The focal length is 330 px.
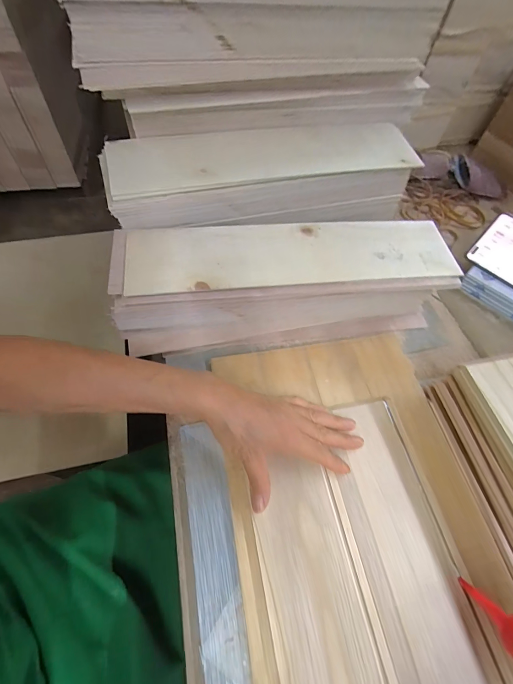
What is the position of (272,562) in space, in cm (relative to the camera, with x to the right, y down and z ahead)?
(1.5, 20.5, 30.6)

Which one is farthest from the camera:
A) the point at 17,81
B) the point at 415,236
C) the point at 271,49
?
the point at 17,81

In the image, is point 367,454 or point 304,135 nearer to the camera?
point 367,454

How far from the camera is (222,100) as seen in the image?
0.366 meters

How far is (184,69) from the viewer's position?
34.1cm

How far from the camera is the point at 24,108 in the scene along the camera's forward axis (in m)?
1.221

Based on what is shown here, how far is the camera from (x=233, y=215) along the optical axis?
0.411 m

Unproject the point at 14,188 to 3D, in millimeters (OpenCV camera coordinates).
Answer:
(-1091, -692, 1487)

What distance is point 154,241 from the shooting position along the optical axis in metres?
0.380

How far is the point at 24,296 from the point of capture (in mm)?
825

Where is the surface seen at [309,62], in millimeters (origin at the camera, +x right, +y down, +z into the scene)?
(59, -309, 364)

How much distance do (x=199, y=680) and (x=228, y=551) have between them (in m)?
0.095

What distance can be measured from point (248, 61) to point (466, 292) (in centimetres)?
43.5

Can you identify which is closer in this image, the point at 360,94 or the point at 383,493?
the point at 383,493

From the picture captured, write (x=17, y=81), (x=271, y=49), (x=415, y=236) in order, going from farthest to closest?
(x=17, y=81), (x=415, y=236), (x=271, y=49)

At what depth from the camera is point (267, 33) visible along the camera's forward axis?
1.097 ft

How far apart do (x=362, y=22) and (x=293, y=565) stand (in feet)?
1.810

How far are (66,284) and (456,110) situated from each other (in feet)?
3.019

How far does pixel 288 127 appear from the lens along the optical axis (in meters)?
0.432

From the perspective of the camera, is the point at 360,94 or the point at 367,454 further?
the point at 360,94

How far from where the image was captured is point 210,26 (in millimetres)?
315

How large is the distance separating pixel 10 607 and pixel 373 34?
68.2 centimetres

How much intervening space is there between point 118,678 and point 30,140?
67.05 inches
